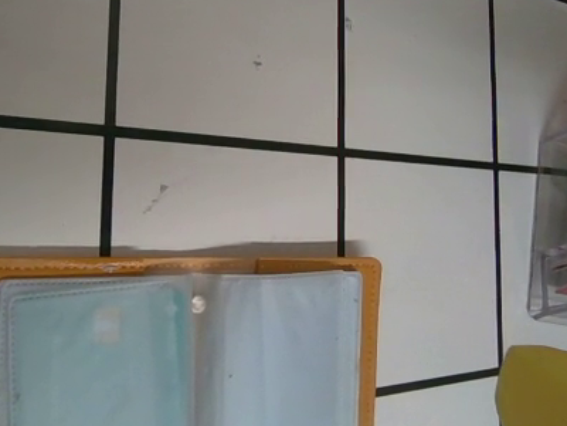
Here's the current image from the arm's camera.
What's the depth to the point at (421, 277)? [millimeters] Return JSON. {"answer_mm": 264}
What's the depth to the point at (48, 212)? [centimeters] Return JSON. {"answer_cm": 17.1}
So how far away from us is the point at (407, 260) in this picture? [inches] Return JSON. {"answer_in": 10.2}
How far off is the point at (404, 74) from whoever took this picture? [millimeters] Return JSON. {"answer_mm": 260}
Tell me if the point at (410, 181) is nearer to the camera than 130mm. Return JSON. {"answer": false}
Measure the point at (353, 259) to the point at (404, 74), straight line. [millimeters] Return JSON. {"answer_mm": 91}
